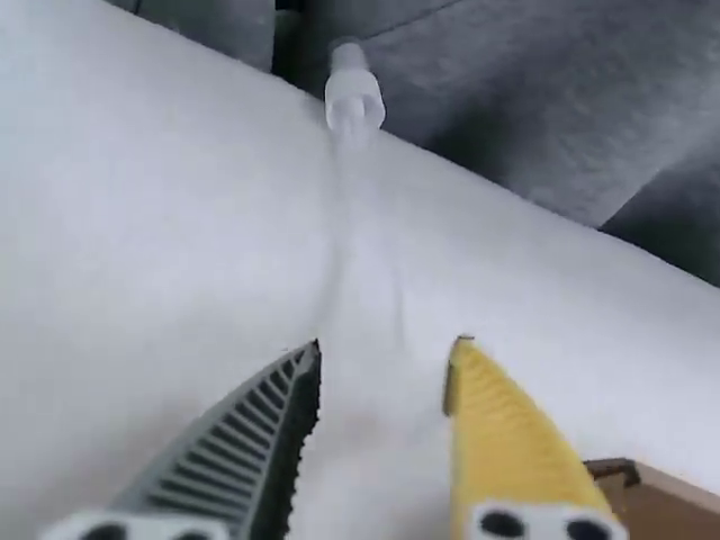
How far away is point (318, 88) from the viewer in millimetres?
248

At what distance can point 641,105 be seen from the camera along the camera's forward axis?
192mm

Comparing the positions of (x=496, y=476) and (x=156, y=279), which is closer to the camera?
(x=496, y=476)

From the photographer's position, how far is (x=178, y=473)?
0.087 metres

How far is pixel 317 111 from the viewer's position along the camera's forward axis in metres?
0.229

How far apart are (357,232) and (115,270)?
8.8cm

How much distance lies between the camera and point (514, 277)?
22.0cm

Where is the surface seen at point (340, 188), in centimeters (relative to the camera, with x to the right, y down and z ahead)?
(-0.9, -3.5, 21.2)

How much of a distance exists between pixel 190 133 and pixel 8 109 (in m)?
0.062

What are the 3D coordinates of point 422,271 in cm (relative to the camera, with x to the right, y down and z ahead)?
(2.5, 0.0, 20.5)

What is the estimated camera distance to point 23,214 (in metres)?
0.164

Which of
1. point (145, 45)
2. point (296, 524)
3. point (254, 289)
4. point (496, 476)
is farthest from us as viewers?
point (145, 45)

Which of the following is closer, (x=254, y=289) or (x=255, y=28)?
(x=254, y=289)

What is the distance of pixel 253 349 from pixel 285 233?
48 millimetres

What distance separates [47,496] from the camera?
0.130 metres

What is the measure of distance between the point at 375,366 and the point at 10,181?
5.37 inches

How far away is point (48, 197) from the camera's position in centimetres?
17.0

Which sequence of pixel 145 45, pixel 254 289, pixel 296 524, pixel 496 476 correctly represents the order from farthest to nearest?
1. pixel 145 45
2. pixel 254 289
3. pixel 296 524
4. pixel 496 476

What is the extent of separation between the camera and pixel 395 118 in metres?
0.241

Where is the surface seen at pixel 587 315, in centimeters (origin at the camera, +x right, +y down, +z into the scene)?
(9.9, 1.9, 22.4)

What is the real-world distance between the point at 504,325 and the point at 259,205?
0.108 metres

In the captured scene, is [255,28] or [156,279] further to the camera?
[255,28]

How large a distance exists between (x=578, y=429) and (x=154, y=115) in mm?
203
